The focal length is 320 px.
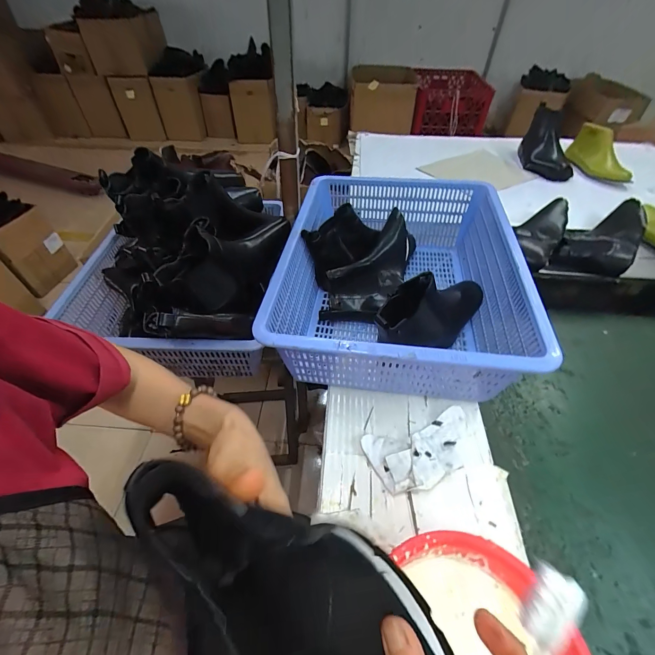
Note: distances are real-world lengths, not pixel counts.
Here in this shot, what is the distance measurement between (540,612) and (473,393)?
0.34 m

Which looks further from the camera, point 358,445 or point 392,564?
point 358,445

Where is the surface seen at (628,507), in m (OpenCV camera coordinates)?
(0.411, 0.246, 0.444)

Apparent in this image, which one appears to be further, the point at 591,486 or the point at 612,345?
the point at 612,345

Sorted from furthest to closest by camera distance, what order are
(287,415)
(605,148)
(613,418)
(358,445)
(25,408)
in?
(287,415), (605,148), (613,418), (358,445), (25,408)

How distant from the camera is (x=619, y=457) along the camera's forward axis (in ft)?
1.61

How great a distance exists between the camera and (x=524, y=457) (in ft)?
1.60

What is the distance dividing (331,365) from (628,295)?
1208 millimetres

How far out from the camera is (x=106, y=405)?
0.36 m

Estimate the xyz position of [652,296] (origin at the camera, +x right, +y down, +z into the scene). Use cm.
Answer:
(105.3, -10.0, 105.0)

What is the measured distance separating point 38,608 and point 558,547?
524 mm

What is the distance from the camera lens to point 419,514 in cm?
40.6

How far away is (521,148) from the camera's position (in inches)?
43.10

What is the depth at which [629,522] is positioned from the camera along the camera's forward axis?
431mm

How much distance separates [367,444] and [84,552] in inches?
13.03

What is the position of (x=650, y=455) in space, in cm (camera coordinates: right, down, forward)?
(49.1, 19.4, 49.4)

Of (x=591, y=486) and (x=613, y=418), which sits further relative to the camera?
(x=613, y=418)

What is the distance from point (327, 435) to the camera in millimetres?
482

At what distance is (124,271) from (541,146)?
1235 millimetres

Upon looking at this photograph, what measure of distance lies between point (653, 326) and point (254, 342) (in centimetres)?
82.9

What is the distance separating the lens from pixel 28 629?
0.15 meters

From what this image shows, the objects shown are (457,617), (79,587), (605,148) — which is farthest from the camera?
(605,148)

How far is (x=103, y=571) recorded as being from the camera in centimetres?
20.0
